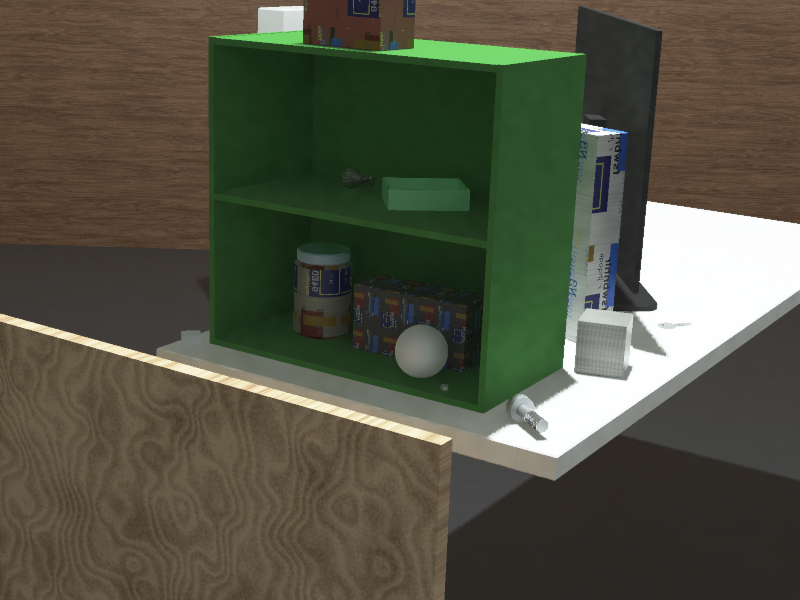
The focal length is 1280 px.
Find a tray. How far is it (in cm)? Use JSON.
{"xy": [425, 197], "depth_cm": 160.8}
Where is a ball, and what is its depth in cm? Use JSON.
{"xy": [421, 351], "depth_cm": 156.5}
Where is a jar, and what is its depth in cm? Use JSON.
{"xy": [322, 291], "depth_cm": 171.2}
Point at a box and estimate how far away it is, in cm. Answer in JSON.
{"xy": [413, 307], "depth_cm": 164.2}
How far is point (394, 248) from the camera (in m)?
1.795
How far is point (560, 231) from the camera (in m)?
1.605
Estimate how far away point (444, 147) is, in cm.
171.5
